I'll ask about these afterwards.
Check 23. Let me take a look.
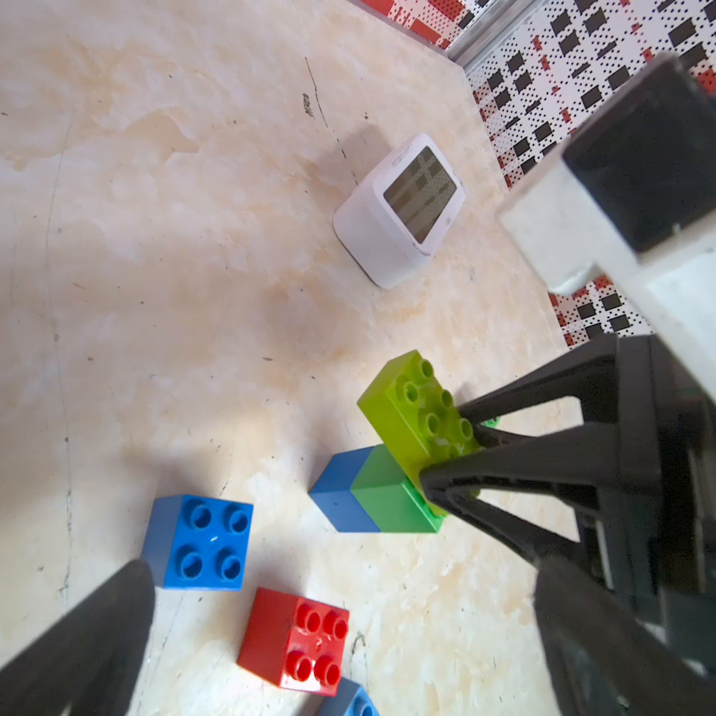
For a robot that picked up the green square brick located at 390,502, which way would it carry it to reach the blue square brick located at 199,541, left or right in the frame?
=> Left.
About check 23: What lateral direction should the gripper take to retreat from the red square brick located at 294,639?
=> Right.
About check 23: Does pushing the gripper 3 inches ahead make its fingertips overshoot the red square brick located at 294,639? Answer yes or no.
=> Yes.
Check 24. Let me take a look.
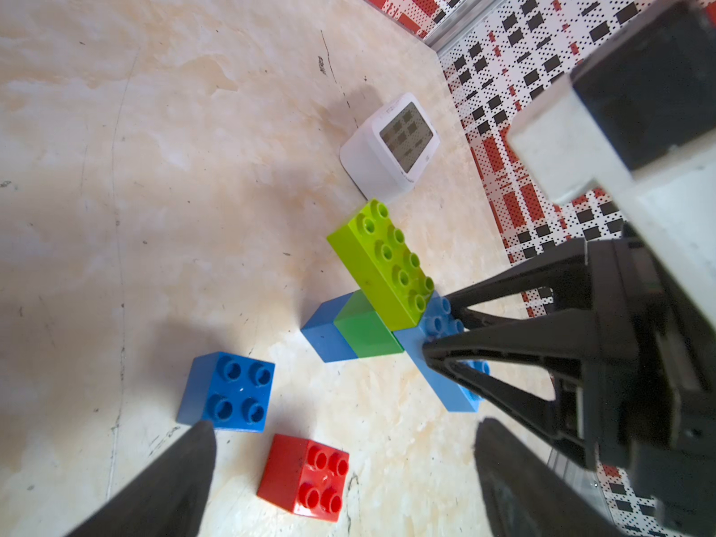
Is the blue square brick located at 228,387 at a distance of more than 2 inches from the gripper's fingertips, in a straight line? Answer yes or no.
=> Yes.
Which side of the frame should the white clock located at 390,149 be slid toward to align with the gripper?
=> Left.
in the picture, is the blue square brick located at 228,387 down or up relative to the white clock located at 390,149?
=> Down.
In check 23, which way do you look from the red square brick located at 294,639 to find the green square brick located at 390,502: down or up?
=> Up.
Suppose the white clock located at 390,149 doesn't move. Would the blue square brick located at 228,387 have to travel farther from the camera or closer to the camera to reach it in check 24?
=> Farther.
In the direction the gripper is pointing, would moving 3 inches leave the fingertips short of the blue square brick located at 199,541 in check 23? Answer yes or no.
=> No.
